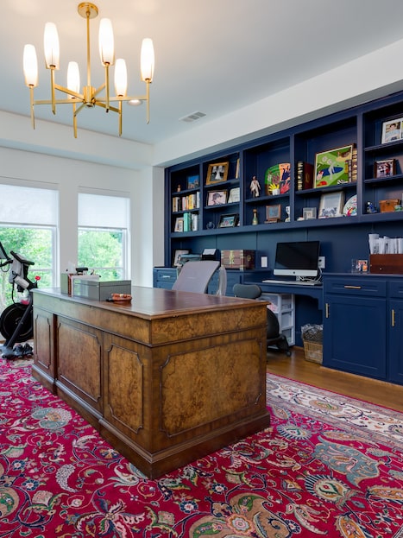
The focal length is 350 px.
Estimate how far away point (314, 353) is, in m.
4.172
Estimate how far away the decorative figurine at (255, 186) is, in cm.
511.3
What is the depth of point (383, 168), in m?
3.787
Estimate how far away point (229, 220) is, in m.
5.613
